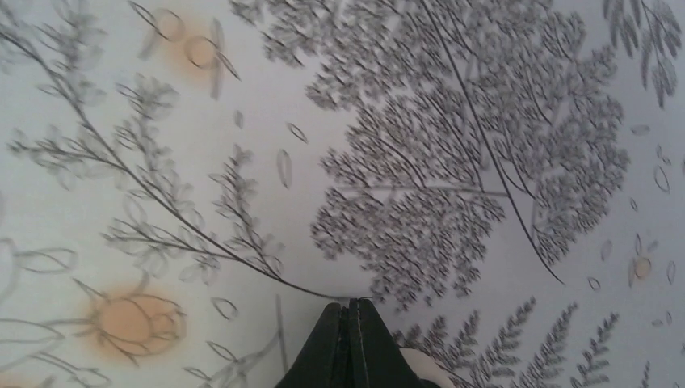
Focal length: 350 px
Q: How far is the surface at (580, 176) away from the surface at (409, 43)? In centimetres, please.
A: Around 7.1 cm, point to point.
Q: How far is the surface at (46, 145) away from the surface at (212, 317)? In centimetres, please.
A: Around 5.4 cm, point to point.
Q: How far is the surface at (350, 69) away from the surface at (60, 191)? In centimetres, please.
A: Around 7.3 cm, point to point.
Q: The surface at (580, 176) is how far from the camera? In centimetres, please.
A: About 11.1 cm.
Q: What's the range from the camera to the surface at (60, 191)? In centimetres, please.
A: About 7.7 cm.
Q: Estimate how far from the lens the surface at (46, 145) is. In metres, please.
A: Around 0.075 m.
